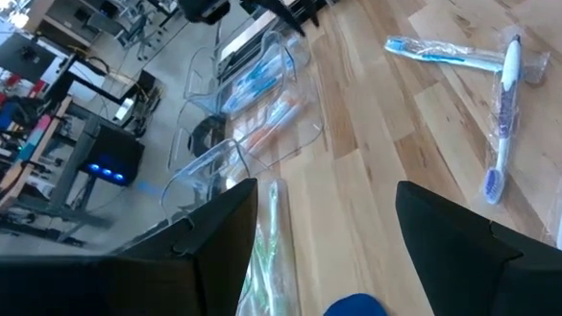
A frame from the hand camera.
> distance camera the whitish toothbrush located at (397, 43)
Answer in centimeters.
45.4 centimeters.
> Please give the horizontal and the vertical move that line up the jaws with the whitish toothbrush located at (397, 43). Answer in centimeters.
12.8 centimeters to the right, 4.1 centimeters up.
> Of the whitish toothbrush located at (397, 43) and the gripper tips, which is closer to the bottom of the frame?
The gripper tips.
